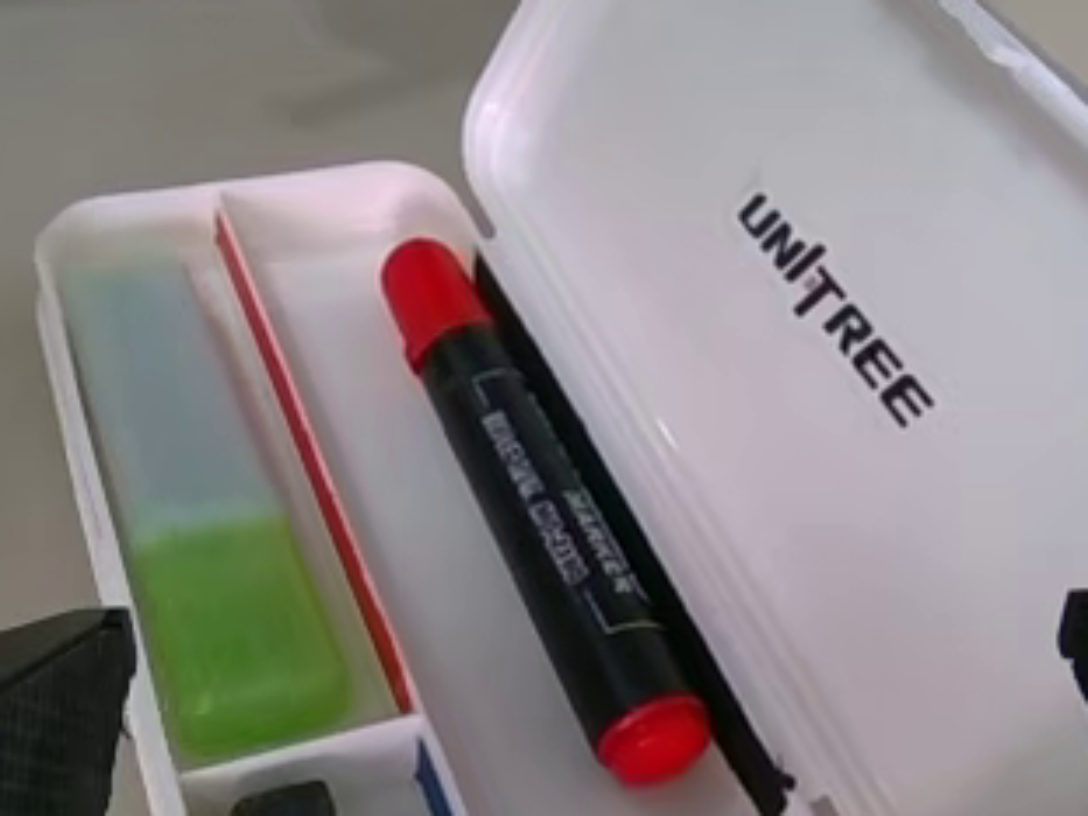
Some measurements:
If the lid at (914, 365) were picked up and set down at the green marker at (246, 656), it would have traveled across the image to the left.
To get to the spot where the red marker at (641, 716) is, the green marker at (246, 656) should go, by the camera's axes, 6.0 centimetres right, 0.9 centimetres down and 0.1 centimetres back.
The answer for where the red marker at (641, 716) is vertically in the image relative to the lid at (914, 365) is down.
